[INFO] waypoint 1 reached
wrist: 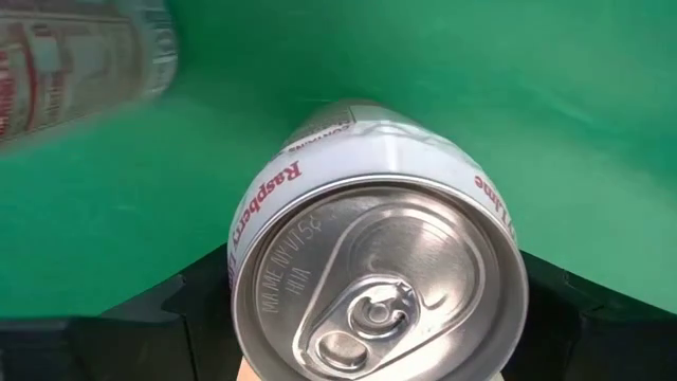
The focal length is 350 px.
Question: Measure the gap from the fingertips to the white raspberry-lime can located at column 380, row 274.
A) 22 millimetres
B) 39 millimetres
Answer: B

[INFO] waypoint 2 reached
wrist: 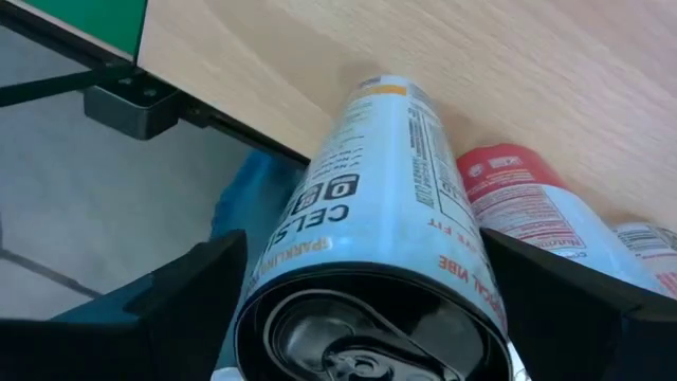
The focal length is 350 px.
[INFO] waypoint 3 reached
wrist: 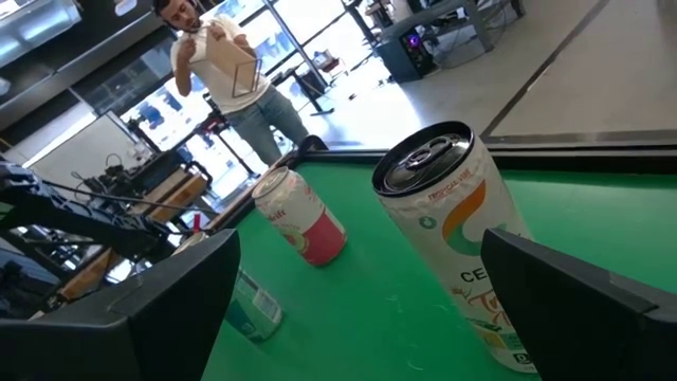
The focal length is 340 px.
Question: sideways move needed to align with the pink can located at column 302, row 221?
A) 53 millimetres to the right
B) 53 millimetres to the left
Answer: B

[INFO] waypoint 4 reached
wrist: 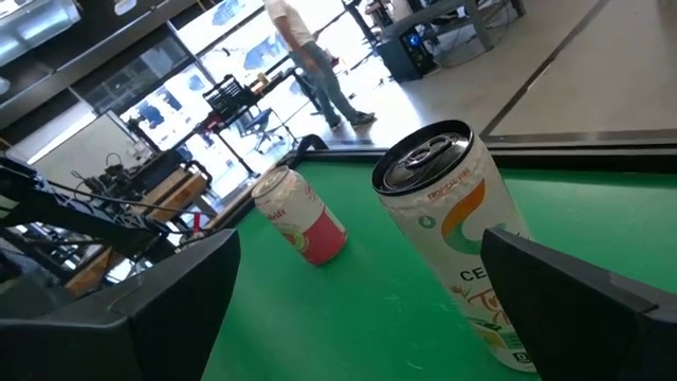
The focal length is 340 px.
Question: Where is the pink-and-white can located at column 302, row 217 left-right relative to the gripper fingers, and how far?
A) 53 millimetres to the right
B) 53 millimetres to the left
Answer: B

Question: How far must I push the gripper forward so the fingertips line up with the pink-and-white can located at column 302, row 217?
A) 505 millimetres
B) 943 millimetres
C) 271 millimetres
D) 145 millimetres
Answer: C

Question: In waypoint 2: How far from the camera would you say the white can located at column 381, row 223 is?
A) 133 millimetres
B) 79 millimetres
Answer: B

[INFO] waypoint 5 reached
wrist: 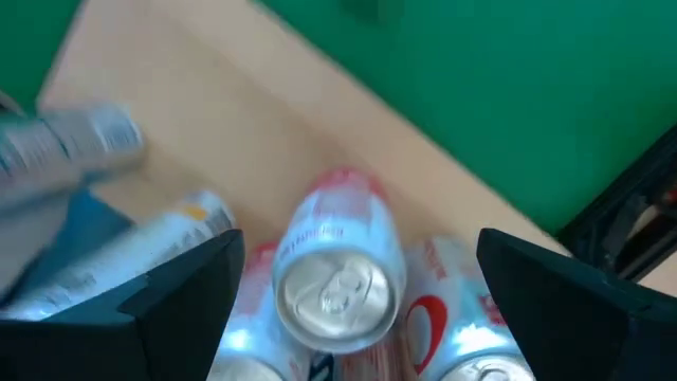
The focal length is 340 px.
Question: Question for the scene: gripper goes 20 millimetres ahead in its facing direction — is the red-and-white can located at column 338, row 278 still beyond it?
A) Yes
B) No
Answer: A

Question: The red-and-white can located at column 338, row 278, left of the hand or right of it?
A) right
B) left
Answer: B

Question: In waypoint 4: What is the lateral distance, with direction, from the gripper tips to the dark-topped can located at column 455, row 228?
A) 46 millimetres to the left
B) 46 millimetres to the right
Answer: B

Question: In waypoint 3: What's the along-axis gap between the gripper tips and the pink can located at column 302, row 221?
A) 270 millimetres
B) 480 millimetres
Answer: A

